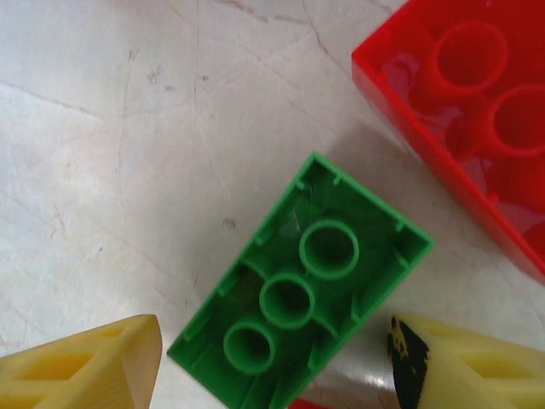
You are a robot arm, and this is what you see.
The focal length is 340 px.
Query: To bring the red brick at <477, 111> within the gripper's grasp, should the gripper travel toward the camera image's right side?
Result: yes
Query: For someone facing the lens head-on, which arm, right or left, could reach the red brick at <477, 111> without crossing their body?
Result: left
